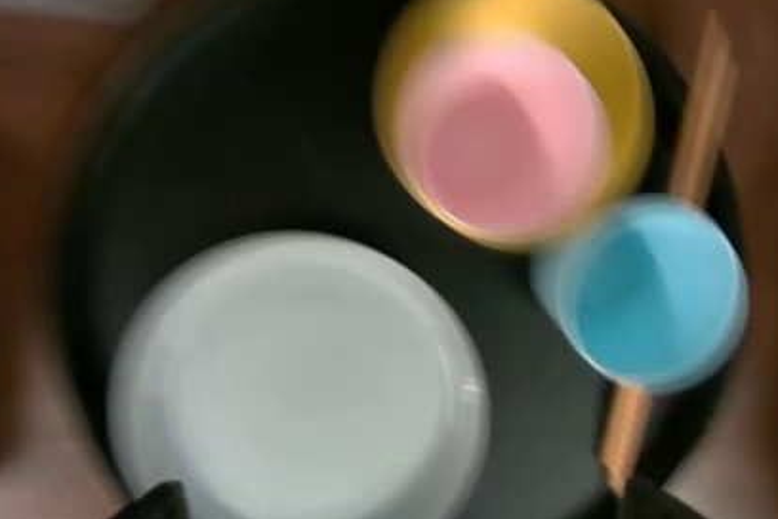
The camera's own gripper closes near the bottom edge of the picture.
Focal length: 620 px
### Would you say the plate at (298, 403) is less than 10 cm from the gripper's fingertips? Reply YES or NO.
NO.

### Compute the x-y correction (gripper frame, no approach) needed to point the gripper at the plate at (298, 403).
Left: 6.2 cm, down: 13.2 cm.

